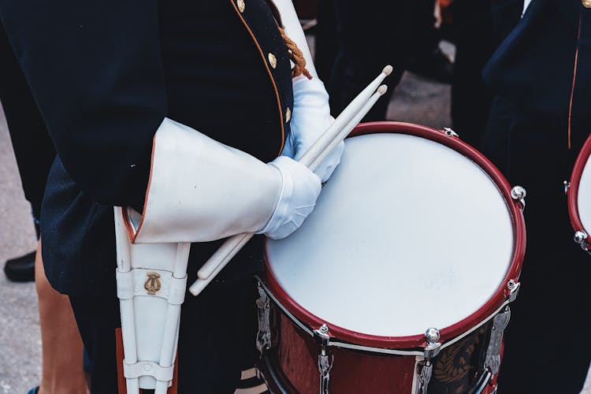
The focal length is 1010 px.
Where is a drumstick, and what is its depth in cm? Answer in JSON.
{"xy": [306, 160], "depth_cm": 136.2}
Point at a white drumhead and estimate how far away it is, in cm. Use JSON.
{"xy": [397, 239], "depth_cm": 140.3}
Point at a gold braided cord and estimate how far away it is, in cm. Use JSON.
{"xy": [295, 56], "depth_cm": 145.2}
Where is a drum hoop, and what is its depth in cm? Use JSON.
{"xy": [463, 322], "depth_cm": 132.0}
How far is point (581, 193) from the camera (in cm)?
151.4
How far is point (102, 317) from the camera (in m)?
1.45
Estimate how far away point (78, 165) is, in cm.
119.9
